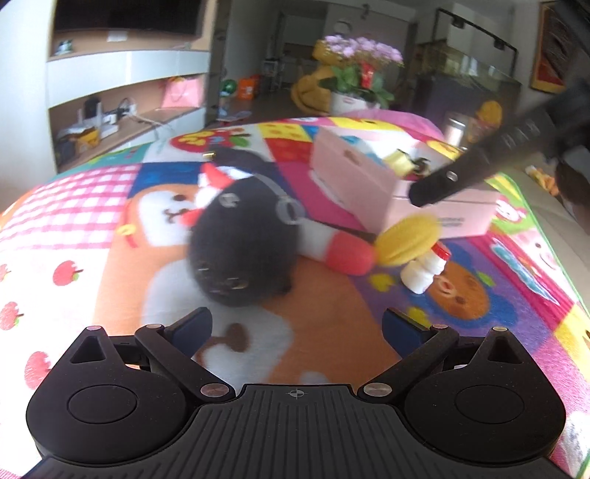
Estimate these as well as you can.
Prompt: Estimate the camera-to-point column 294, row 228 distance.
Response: 16.5 centimetres.

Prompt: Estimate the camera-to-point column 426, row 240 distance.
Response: 18.5 centimetres.

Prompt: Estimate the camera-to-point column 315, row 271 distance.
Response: 22.1 centimetres.

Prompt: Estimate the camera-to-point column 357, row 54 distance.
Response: 105.4 centimetres.

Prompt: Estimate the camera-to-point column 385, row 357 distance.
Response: 16.2 centimetres.

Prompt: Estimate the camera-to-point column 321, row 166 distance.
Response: 36.6 centimetres.

